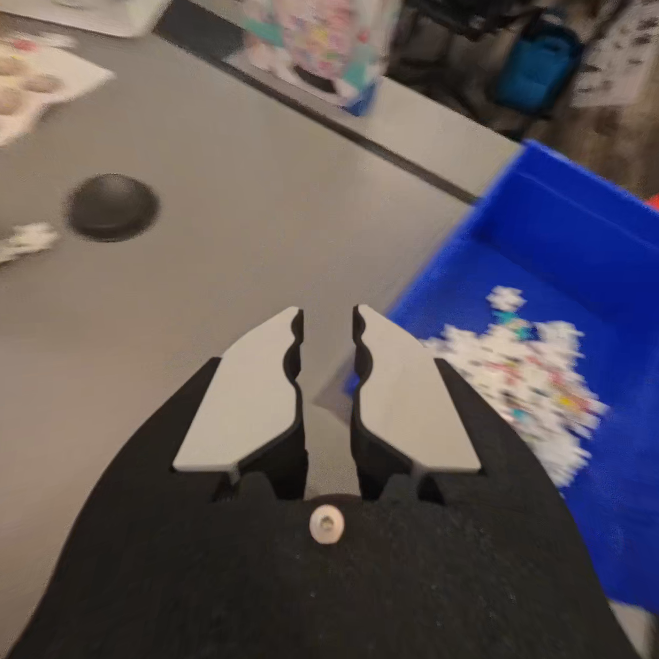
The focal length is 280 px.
- deeper of the spot at pixel (611,308) and the spot at pixel (613,459): the spot at pixel (611,308)
- measured depth of the spot at pixel (47,566): 190 millimetres
- estimated depth of the spot at pixel (533,352): 281 millimetres
- the spot at pixel (157,326) depth (from camera): 262 millimetres
- the spot at pixel (114,108) distance from lens: 362 millimetres
- the spot at pixel (533,352) ↔ the spot at pixel (611,308) distance: 135 millimetres
- the spot at pixel (73,54) depth: 391 millimetres
- the spot at pixel (47,566) to the spot at pixel (613,459) dist: 422 millimetres
